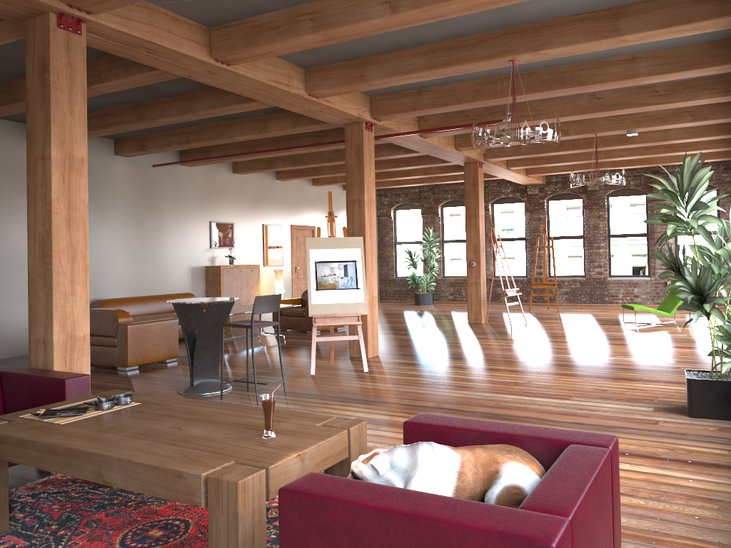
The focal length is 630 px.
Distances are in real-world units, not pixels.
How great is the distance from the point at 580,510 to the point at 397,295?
1649 centimetres

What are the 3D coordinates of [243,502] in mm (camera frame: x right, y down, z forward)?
(-426, 898, 2200)

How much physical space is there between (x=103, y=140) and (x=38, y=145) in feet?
21.0

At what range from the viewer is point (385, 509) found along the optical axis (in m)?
1.80

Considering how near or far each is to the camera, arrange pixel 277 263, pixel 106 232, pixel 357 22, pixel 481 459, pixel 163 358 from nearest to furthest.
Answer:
pixel 481 459
pixel 357 22
pixel 163 358
pixel 106 232
pixel 277 263

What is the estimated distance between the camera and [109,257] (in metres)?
10.5

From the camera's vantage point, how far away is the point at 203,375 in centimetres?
640

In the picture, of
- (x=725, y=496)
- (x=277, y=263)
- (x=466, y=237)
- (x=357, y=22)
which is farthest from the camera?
(x=277, y=263)

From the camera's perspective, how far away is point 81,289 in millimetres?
4571

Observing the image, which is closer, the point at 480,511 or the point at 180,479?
the point at 480,511

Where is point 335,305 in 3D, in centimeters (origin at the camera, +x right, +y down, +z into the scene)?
(-35, 71, 737)

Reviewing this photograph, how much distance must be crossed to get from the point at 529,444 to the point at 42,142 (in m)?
3.82

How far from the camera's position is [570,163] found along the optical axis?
1273cm

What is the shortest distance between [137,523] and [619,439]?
319 cm

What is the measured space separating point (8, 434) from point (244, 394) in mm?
3388

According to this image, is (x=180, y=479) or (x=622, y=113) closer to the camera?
(x=180, y=479)

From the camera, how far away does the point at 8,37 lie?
16.5 feet

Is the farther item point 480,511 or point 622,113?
point 622,113

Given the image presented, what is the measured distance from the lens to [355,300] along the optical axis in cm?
742

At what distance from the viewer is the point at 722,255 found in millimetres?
4664

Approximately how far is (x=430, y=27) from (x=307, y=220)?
1006cm

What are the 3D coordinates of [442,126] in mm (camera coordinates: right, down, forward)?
(1136, -1733, 9271)

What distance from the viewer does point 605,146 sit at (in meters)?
10.9
